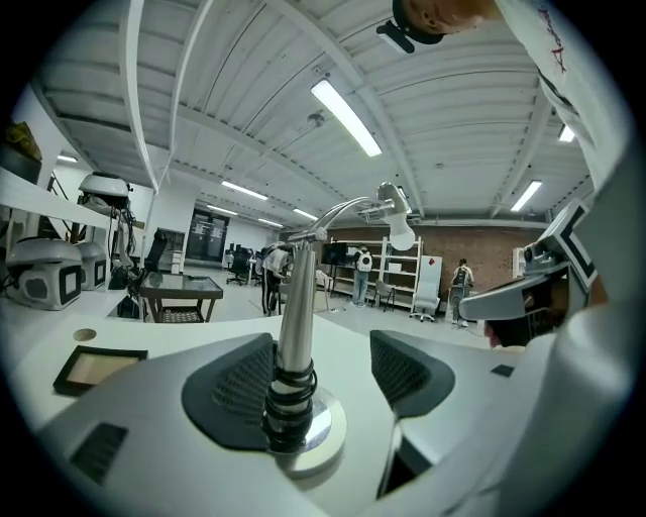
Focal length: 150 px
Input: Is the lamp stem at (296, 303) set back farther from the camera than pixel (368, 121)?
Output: no
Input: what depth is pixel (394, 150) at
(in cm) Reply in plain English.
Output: Maybe 172 cm.
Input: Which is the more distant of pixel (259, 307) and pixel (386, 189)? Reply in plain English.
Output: It would be pixel (259, 307).
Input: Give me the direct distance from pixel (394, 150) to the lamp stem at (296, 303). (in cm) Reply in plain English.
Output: The distance is about 240 cm.
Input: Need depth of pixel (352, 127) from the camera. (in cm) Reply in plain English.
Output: Pixel (352, 127) sits about 138 cm away.
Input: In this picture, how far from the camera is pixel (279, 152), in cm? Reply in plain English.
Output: Roughly 243 cm from the viewpoint.
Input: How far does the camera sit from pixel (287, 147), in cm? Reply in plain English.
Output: Roughly 229 cm.
